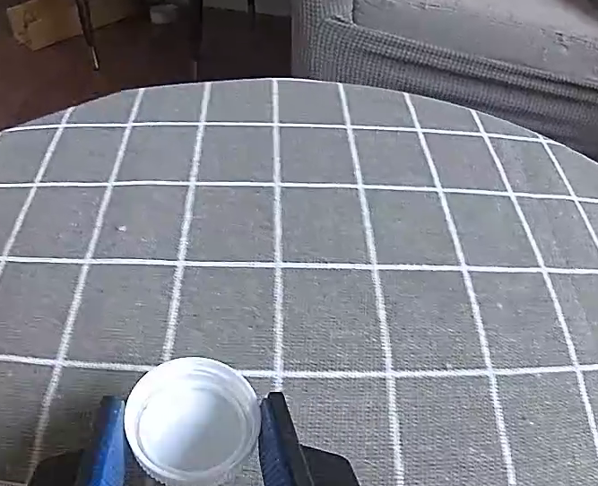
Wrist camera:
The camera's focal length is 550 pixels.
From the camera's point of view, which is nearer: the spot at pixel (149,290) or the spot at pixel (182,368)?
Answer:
the spot at pixel (182,368)
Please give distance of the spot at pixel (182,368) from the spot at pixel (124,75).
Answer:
131.9cm
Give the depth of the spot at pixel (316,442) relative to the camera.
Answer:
13.9cm
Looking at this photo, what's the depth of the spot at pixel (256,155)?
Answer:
22.1cm
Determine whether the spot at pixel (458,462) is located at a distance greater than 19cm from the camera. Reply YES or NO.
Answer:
NO
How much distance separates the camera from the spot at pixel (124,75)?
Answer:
129.5cm
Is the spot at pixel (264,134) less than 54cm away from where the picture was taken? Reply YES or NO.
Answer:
YES
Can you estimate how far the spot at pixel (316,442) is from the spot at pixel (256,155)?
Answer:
12.2cm
